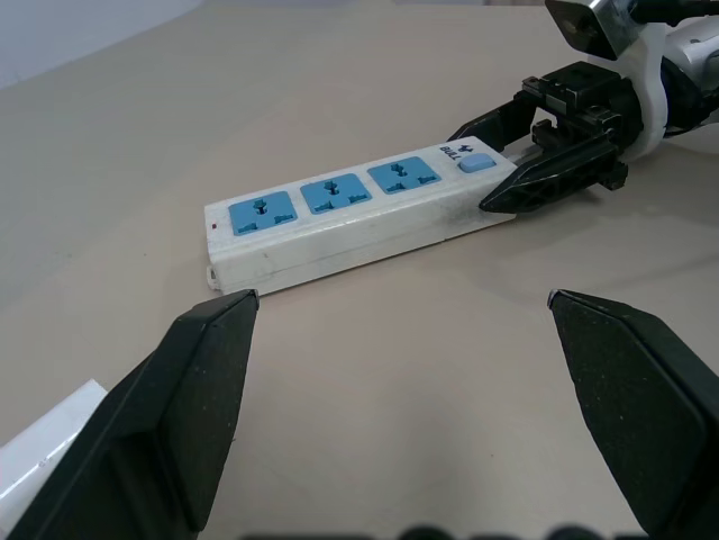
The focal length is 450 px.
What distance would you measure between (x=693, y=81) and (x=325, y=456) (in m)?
0.285

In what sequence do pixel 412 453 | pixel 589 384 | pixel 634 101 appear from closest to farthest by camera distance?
1. pixel 589 384
2. pixel 412 453
3. pixel 634 101

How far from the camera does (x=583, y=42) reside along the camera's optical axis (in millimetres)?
232

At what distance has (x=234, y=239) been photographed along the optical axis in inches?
9.06

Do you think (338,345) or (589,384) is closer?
(589,384)

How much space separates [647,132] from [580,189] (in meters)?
0.052

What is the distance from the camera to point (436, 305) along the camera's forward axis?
0.237m

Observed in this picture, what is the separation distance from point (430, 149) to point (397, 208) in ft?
0.210

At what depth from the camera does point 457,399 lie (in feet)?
0.636

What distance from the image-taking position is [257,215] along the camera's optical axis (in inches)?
9.57

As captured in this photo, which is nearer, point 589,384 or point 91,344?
point 589,384

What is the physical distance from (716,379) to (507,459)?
0.125 m

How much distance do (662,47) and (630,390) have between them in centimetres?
23.4

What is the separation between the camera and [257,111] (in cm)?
41.7

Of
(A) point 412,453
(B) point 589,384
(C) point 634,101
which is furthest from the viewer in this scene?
(C) point 634,101

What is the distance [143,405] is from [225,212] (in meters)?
0.202

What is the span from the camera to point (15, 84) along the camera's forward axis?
557mm

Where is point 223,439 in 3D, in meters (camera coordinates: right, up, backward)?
(-0.025, -0.030, -0.079)

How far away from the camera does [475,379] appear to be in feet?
0.657

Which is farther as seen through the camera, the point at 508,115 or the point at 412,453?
the point at 508,115

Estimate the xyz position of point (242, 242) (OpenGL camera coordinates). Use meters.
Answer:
(-0.061, 0.014, -0.227)

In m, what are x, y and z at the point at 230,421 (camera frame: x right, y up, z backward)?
(-0.024, -0.029, -0.083)

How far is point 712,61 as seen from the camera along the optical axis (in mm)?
247
